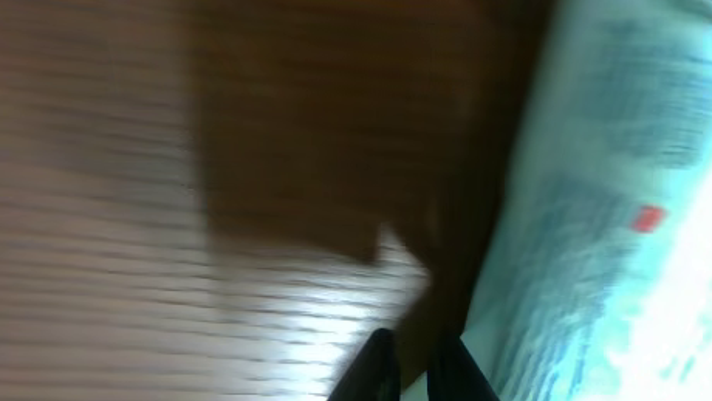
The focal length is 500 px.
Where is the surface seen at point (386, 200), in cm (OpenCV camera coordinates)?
(0.7, 0.0, 10.8)

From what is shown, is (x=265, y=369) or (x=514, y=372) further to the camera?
(x=265, y=369)

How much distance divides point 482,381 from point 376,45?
0.064 m

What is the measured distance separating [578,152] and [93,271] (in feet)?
0.325

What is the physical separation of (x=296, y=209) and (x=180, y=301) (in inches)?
1.27

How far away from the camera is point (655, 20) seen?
0.078 m

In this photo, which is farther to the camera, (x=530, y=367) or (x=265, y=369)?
(x=265, y=369)

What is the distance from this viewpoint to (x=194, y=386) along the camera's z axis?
120 millimetres

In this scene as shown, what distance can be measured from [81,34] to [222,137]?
3.1cm

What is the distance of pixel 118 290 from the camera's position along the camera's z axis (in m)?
0.112

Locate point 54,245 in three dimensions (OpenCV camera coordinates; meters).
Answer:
(-0.060, 0.009, 0.108)

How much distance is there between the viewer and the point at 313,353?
0.119 meters

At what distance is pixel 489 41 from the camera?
0.099m

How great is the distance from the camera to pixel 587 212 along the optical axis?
0.275 feet

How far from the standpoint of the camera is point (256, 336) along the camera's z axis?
0.117m

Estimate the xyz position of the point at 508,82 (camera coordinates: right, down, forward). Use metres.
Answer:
(0.032, -0.025, 0.102)

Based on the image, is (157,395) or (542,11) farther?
(157,395)

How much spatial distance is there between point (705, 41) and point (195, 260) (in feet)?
0.345

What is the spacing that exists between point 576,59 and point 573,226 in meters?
0.030

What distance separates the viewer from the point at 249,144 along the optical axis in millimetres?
104

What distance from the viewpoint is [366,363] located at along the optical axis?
79 millimetres
